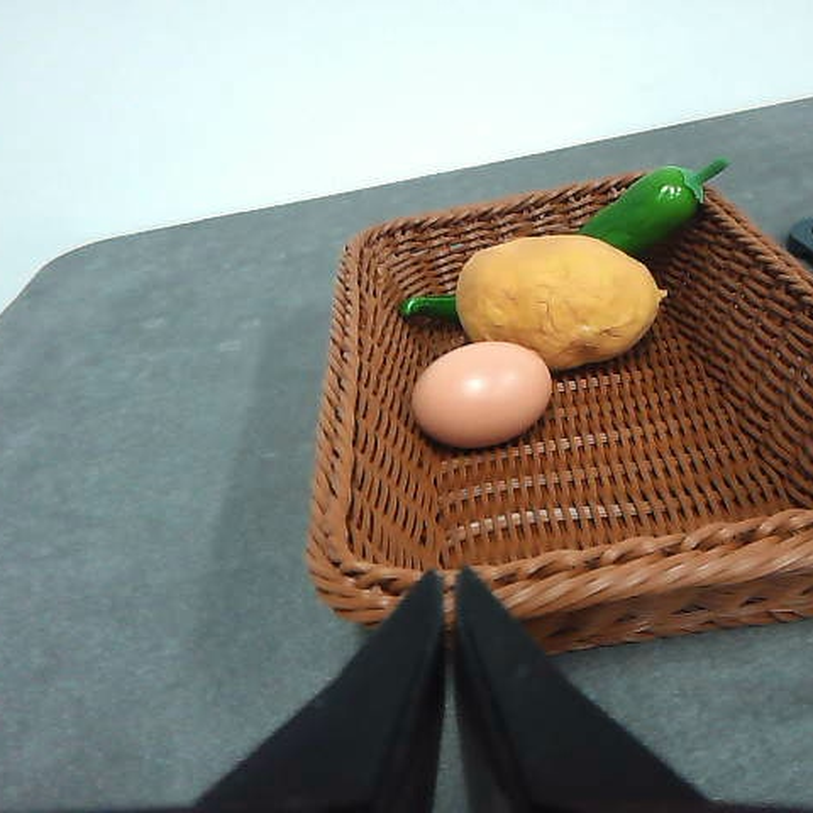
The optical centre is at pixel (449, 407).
If the camera's axes are x right, y forward, z up, what are the coordinates of the egg relative to the camera, in mm? (14, 307, 7)
If the camera's axes are x right, y forward, z up, what are the coordinates of the green pepper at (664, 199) relative to the camera, in mm? (105, 376, 102)
